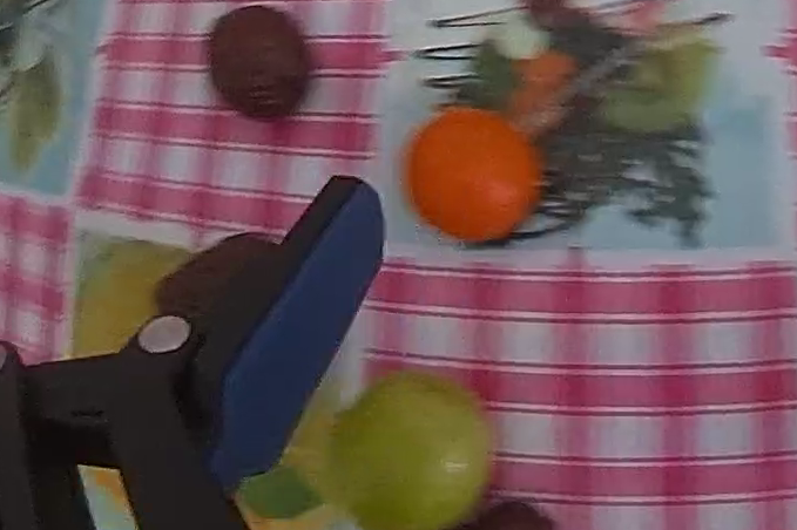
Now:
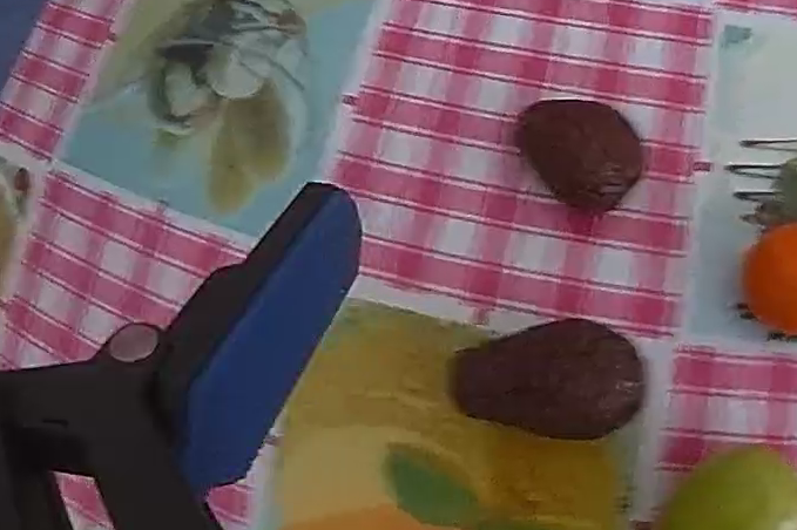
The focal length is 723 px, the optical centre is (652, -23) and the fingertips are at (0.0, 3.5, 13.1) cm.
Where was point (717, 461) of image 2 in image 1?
[377, 389]
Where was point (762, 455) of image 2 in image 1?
[425, 383]
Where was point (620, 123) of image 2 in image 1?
[278, 23]
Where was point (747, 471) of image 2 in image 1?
[388, 402]
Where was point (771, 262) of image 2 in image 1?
[422, 155]
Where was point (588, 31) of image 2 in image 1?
out of view
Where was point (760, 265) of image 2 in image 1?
[416, 160]
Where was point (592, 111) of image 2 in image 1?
[247, 15]
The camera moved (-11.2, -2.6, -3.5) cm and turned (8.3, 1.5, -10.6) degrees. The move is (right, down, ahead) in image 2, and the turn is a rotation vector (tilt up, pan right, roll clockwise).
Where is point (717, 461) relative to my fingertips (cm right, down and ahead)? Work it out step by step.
Match in image 1: (377, 389)
Lens distortion: too large to triangulate
Estimated depth ~ 16.7 cm
Right of the camera ~ 1.8 cm
Down from the camera ~ 13.4 cm
From the fingertips = (right, down, depth) - fingertips = (1.8, 13.4, 16.7) - (0.0, 3.5, 13.1) = (1.8, 9.9, 3.6) cm
Between the fingers? no
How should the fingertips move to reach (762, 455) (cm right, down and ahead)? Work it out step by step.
Match in image 1: (425, 383)
Lens distortion: too large to triangulate
Estimated depth ~ 16.7 cm
Right of the camera ~ 3.0 cm
Down from the camera ~ 13.3 cm
From the fingertips = (right, down, depth) - fingertips = (3.0, 13.3, 16.7) - (0.0, 3.5, 13.1) = (3.0, 9.8, 3.6) cm
Between the fingers? no
